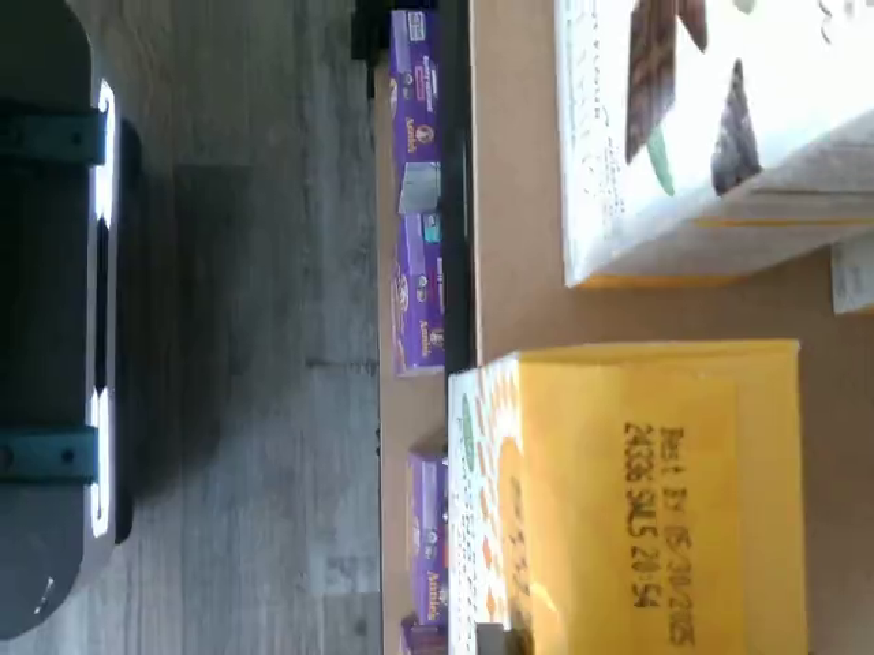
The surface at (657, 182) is 8.5cm above the shelf.
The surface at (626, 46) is 7.3cm above the shelf.
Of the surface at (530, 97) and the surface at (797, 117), the surface at (797, 117) is higher.
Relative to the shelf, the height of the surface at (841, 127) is 15.0cm.
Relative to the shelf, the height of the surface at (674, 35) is 10.2cm.
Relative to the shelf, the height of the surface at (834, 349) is 0.0cm.
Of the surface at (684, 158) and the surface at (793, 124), the surface at (684, 158) is lower.
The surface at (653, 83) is 8.9cm above the shelf.
